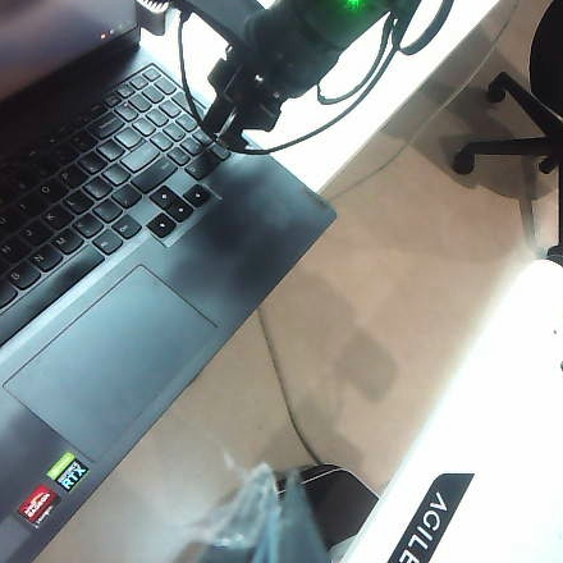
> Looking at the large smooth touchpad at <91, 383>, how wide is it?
7.4 cm
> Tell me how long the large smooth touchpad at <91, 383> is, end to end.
11.8 cm
